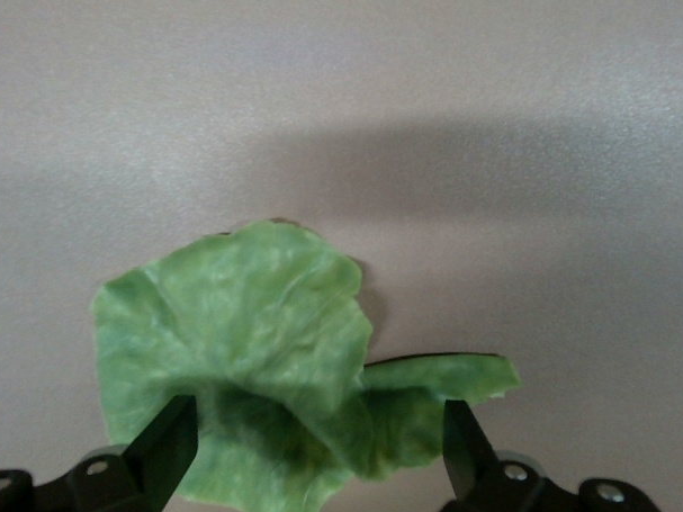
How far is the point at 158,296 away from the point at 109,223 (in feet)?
0.097

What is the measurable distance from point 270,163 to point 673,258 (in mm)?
141

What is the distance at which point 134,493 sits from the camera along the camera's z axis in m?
0.093

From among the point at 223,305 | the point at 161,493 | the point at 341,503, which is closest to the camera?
the point at 161,493

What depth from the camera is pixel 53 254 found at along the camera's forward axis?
15.0 cm

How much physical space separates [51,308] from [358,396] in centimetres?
11.3

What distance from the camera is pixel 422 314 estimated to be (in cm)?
15.3

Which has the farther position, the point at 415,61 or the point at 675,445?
the point at 675,445

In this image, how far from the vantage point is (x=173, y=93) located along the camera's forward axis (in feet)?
0.456

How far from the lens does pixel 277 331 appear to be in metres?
0.146

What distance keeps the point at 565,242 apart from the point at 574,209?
0.011 metres

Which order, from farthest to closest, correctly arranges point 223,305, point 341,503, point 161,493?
point 341,503 > point 223,305 > point 161,493

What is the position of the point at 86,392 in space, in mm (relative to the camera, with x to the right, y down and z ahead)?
(-94, 50, 161)

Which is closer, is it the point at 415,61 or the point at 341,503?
the point at 415,61

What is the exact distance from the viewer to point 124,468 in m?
0.107

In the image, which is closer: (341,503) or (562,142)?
(562,142)

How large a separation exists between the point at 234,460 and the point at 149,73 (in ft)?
0.443

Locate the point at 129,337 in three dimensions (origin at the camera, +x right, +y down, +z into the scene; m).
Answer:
(-0.074, 0.028, 0.152)

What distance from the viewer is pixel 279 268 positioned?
14.4 cm

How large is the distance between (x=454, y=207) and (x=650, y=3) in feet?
0.279

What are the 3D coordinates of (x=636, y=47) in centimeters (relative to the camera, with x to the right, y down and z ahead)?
(9.2, -6.5, 13.4)

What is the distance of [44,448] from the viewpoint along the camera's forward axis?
165mm

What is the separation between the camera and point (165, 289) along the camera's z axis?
15.0 cm
